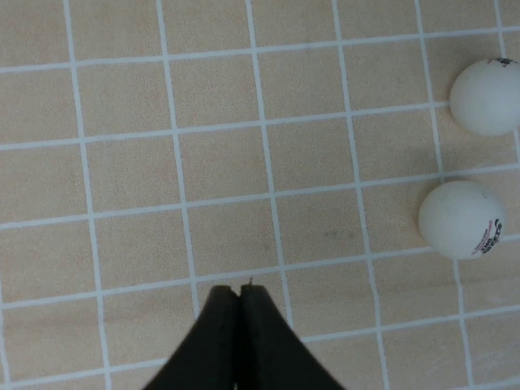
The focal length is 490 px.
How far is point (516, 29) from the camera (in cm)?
28.1
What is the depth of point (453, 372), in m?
0.265
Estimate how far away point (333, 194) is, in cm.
26.3
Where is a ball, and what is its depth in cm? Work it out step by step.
Location: (462, 217)
Edge pixels: (443, 255), (479, 184)
Size in pixels = sqrt((479 - 443)^2 + (255 - 184)^2) = 80 px
Real size ≈ 3.8 cm
Depth = focal length * real size / size in pixels = 490 * 3.8 / 80 = 23.3 cm
